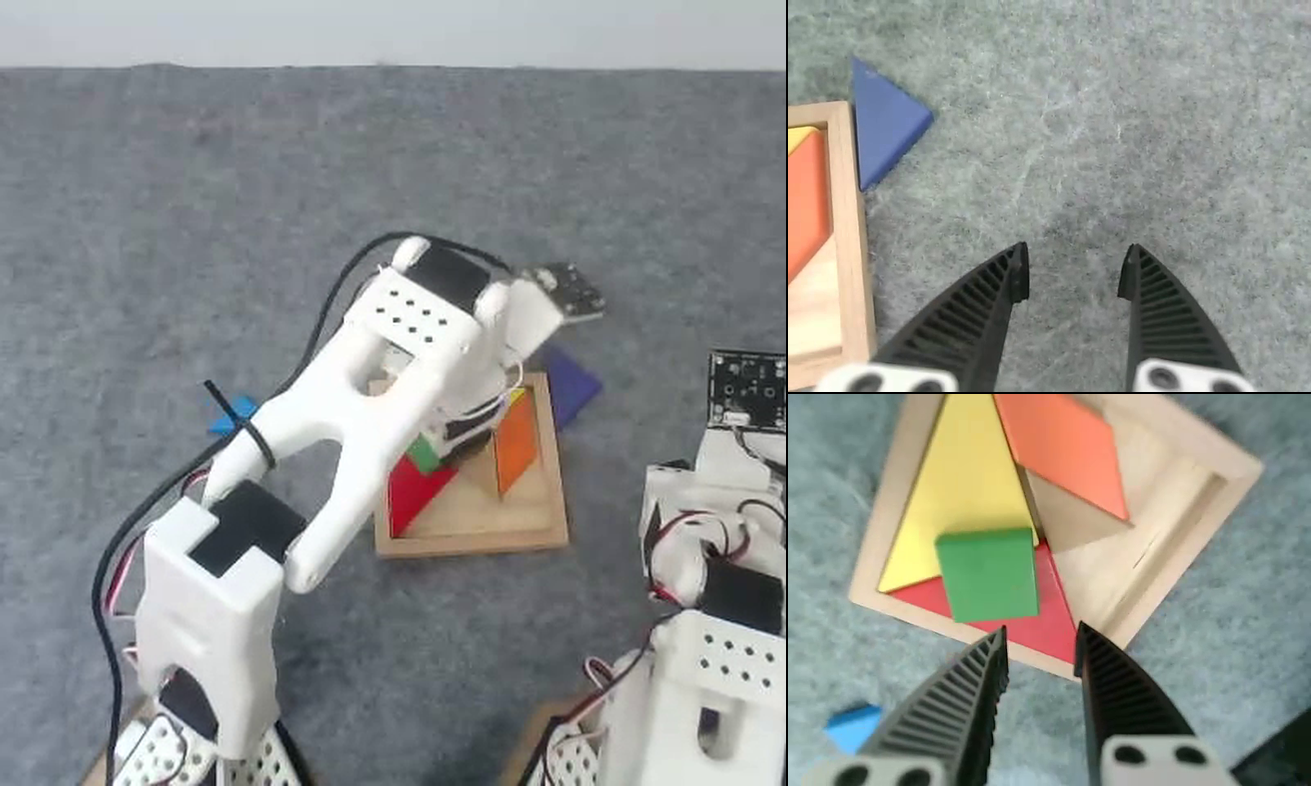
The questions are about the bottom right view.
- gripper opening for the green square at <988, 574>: 33 mm
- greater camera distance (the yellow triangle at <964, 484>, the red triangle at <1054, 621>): The red triangle
